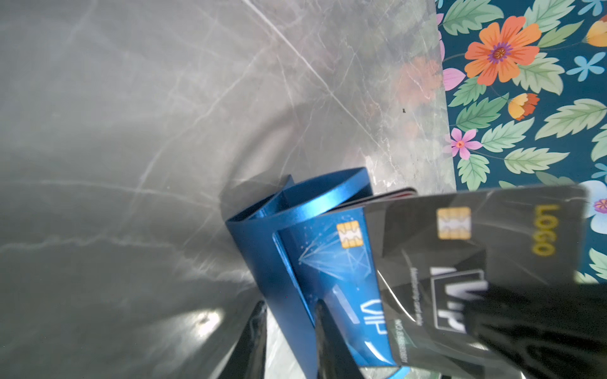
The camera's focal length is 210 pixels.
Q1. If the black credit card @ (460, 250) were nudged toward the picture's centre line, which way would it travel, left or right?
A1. left

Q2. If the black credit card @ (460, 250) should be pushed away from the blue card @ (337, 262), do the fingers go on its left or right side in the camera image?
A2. left

